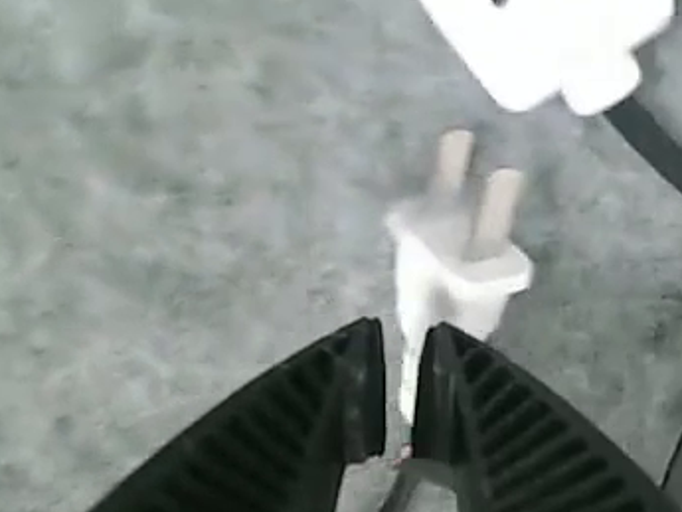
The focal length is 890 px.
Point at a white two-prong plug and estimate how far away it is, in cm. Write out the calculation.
Position in the image: (461, 265)
Endpoints: (396, 279), (530, 269)
Size in the image = sqrt((530 - 396)^2 + (279 - 269)^2) = 134 px
True size ≈ 2.3 cm
Depth = focal length * true size / size in the image = 890 * 2.3 / 134 = 15.3 cm
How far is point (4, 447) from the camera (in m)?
0.165
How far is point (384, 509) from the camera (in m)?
0.174
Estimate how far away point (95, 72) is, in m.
0.139
